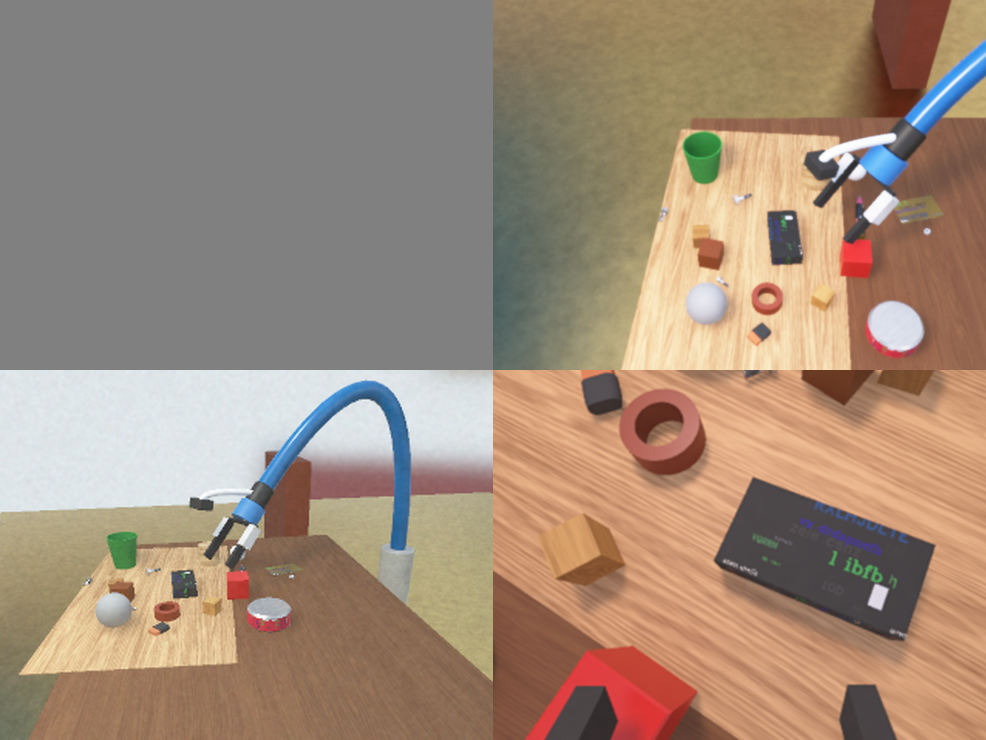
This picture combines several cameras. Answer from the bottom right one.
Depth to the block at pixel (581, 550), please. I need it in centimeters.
17.5 cm.
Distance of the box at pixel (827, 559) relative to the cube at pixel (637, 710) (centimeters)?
11.5 cm.
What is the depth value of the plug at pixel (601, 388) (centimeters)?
22.0 cm.
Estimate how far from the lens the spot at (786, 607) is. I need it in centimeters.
18.2 cm.
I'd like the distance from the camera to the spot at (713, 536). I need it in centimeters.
19.8 cm.
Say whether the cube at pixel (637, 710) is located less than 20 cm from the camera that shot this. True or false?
True.
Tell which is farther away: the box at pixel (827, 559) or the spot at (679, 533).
The spot at (679, 533).
